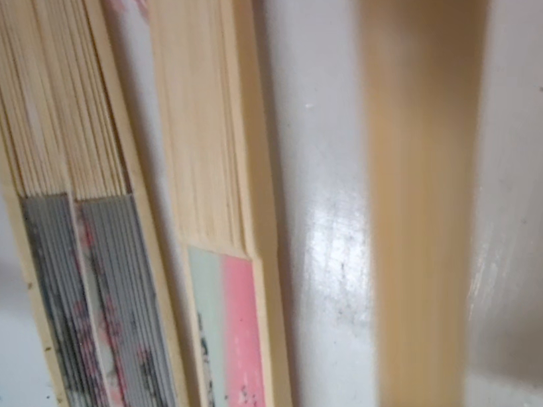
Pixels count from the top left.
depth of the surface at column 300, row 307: 12.7 centimetres.
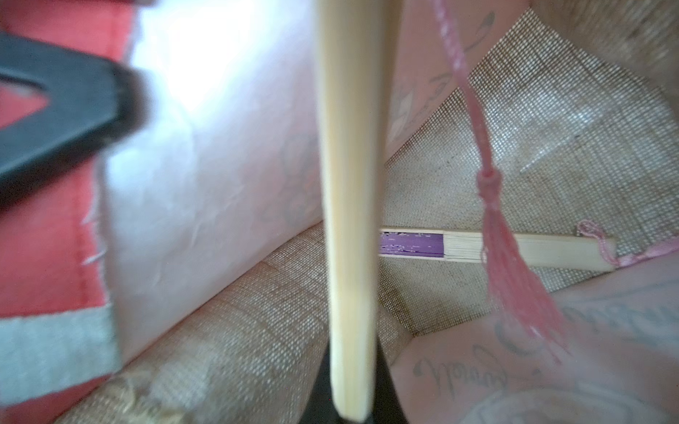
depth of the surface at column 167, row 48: 5.5 centimetres.
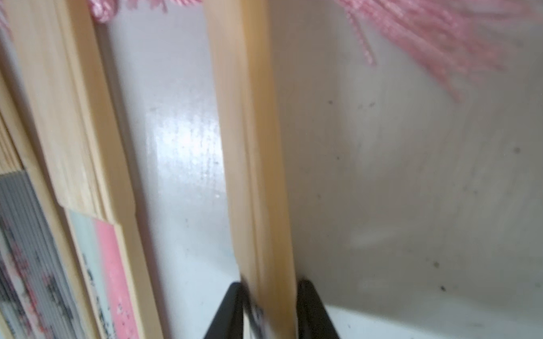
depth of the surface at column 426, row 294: 9.1 centimetres.
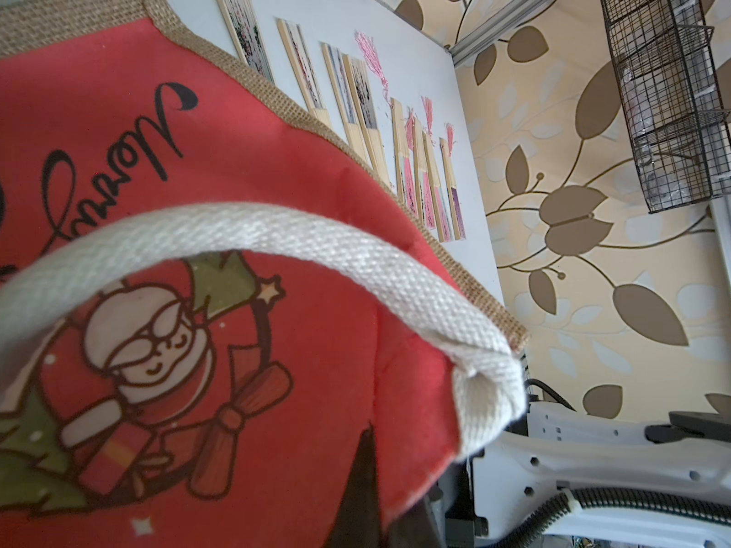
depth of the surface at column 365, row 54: 51.9 centimetres.
